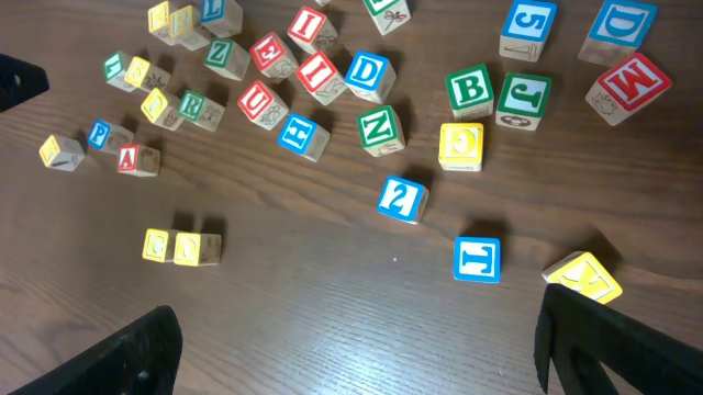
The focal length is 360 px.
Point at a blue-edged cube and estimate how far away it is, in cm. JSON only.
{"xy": [477, 250], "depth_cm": 24.6}
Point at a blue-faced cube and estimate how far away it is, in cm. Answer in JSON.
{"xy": [403, 193], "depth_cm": 27.0}
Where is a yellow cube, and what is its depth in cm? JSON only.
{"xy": [577, 272], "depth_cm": 22.4}
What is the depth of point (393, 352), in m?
0.286
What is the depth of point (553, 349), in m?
0.090
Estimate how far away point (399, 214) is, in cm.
26.9
